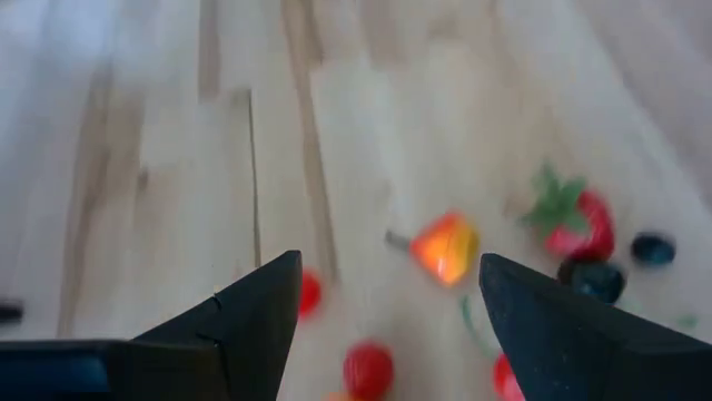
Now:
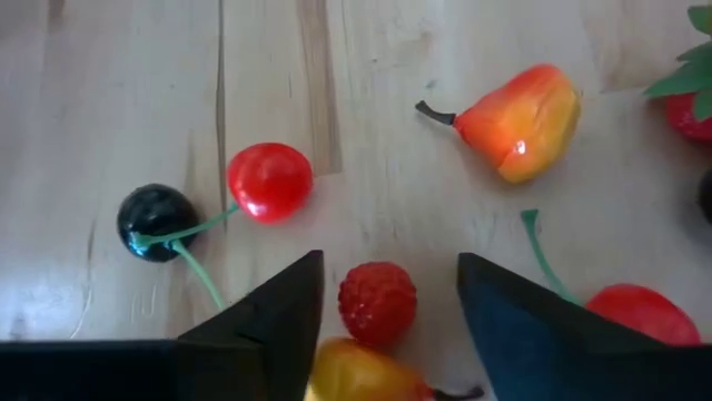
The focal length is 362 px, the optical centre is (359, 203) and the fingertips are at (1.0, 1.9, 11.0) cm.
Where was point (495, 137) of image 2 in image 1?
[429, 257]
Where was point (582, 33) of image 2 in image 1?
[482, 185]
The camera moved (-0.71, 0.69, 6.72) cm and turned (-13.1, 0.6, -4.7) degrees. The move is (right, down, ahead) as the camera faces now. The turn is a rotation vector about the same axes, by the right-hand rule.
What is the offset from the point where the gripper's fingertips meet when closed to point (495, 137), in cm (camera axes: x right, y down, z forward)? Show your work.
Same point in image 1: (429, 257)
Lens distortion: small
With the camera's turn undone = (429, 257) rotated by (13.1, -0.6, 4.7) degrees = (423, 179)
Shift in x = 423 - 495 = -72 px
Pixels from centre = 423 - 359 = 64 px
Depth = (focal length × move right - pixels from centre × move ahead) / shift = (362 × (-0.71) - 64 × 6.72) / (-72) = (-257.02 - 430.08) / (-72) = -687.1 / (-72) = 9.5 cm
Right of the camera = (x - centre x) × depth / focal length = (495 - 359) × 9.5 / 362 = 3.6 cm
Down from the camera = (y - centre y) × depth / focal length = (137 - 203) × 9.5 / 362 = -1.7 cm
From the fingertips = (right, down, depth) - fingertips = (3.6, -1.7, 9.5) - (1.0, 1.9, 11.0) = (2.6, -3.6, -1.5) cm
Would the fingertips close on that exact spot? no
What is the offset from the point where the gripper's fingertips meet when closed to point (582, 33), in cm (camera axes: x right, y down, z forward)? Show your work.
Same point in image 1: (482, 185)
Lens distortion: small
With the camera's turn undone = (482, 185) rotated by (13.1, -0.6, 4.7) degrees = (487, 110)
Shift in x = 487 - 582 = -95 px
Pixels from centre = 487 - 359 = 128 px
Depth = (focal length × move right - pixels from centre × move ahead) / shift = (362 × (-0.71) - 128 × 6.72) / (-95) = (-257.02 - 860.16) / (-95) = -1117.18 / (-95) = 11.8 cm
Right of the camera = (x - centre x) × depth / focal length = (582 - 359) × 11.8 / 362 = 7.3 cm
Down from the camera = (y - centre y) × depth / focal length = (33 - 203) × 11.8 / 362 = -5.5 cm
From the fingertips = (right, down, depth) - fingertips = (7.3, -5.5, 11.8) - (1.0, 1.9, 11.0) = (6.3, -7.4, 0.8) cm
Would the fingertips close on that exact spot? no
